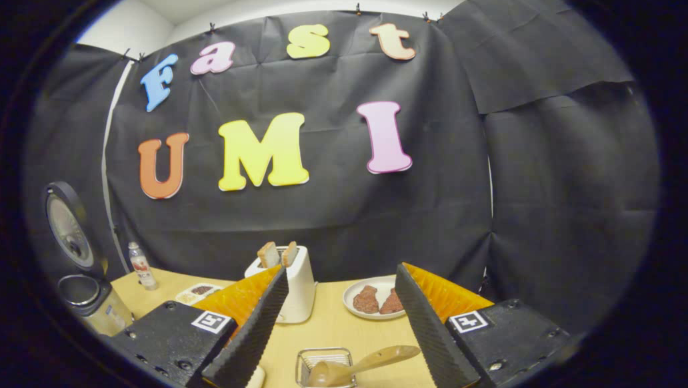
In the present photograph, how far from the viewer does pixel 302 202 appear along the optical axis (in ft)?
2.426

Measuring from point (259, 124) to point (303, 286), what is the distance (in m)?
0.659

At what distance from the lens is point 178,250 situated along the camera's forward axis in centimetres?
67.5

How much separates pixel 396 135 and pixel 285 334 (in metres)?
0.779

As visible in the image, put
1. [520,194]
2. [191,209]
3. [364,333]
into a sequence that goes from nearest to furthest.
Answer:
[364,333] → [520,194] → [191,209]

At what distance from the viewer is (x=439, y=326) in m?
0.070

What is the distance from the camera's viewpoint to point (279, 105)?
749 mm

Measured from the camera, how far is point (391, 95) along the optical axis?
29.26 inches

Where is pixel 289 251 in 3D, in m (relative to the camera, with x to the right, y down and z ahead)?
(-0.134, 0.161, 0.499)

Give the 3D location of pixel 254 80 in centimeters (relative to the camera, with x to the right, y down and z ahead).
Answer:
(-37.7, -53.9, 72.9)

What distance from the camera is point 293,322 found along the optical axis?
418mm

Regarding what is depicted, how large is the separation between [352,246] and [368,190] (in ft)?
0.767

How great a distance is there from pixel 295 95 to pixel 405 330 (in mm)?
931

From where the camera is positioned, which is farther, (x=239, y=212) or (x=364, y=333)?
(x=239, y=212)

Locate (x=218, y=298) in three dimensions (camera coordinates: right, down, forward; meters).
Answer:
(-0.067, 0.065, 0.088)

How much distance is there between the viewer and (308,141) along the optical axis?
29.43 inches

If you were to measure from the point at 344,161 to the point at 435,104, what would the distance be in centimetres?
47.1

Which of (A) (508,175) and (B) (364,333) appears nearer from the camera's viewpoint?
(B) (364,333)

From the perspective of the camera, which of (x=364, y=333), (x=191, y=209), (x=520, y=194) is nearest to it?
(x=364, y=333)

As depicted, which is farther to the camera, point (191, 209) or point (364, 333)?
point (191, 209)

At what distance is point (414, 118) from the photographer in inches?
29.13

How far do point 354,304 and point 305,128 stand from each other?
674mm

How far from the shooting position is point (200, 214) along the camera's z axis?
0.695 m
